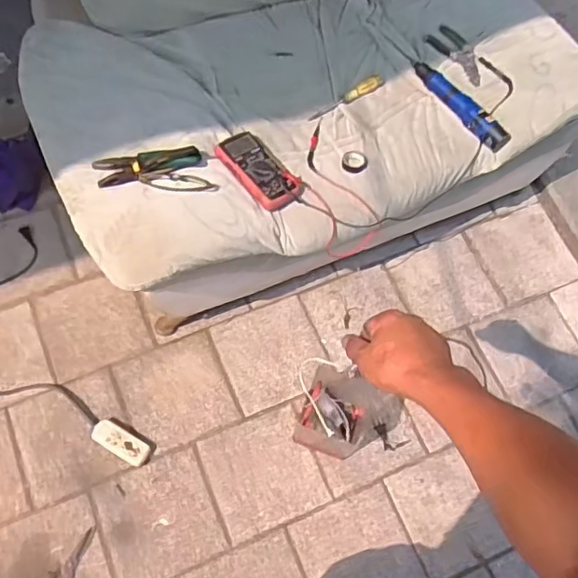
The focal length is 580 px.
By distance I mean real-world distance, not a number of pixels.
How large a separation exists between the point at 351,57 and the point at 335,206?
38.2cm

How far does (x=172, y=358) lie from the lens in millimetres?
1416

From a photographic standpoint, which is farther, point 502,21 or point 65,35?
point 502,21

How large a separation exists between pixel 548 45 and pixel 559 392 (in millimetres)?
792

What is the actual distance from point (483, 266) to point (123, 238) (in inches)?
36.19

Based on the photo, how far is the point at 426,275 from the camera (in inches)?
58.99

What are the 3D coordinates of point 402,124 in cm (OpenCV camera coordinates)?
(23.9, -34.8, 123.6)

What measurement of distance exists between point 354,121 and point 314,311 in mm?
477

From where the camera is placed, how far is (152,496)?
1298 mm

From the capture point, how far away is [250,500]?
1300 mm

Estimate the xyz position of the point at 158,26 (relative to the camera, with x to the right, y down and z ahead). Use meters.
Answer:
(-0.265, -0.535, 1.192)

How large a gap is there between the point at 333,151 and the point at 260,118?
0.172 m

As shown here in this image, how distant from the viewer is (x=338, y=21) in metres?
1.318

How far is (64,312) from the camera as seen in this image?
4.695 ft

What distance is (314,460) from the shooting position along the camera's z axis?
1.348m

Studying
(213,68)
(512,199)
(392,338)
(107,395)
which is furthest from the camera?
(512,199)

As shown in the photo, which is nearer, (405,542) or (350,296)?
(405,542)

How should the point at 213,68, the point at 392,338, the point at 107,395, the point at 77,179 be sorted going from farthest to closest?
the point at 107,395 > the point at 213,68 > the point at 77,179 > the point at 392,338

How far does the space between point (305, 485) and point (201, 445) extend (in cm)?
25.3

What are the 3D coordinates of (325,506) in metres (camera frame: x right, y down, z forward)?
(0.083, 0.490, 1.316)

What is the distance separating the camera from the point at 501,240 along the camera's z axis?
152.5cm

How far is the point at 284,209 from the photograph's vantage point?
44.55 inches

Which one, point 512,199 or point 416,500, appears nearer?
point 416,500
